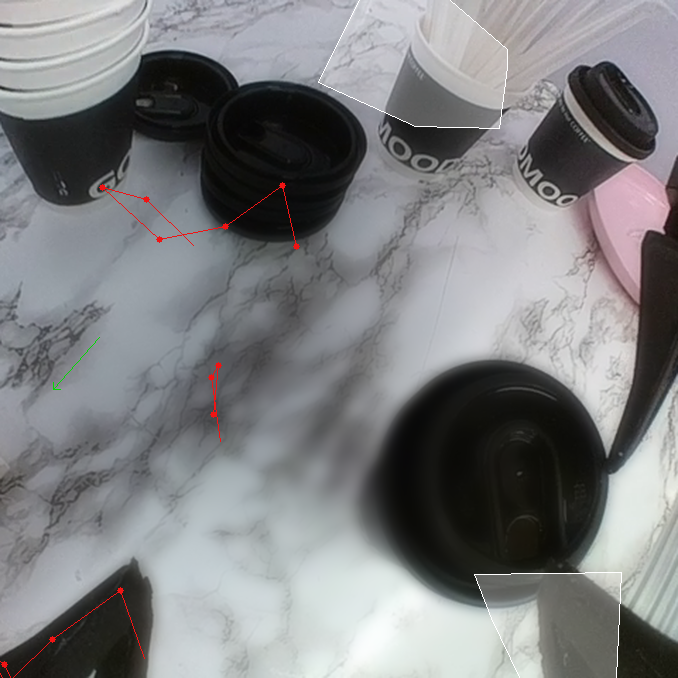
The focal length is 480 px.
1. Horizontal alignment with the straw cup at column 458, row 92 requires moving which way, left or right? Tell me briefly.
I'm going with right.
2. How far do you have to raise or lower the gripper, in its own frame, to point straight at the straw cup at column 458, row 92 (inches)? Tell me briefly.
Should be 4.8 inches up.
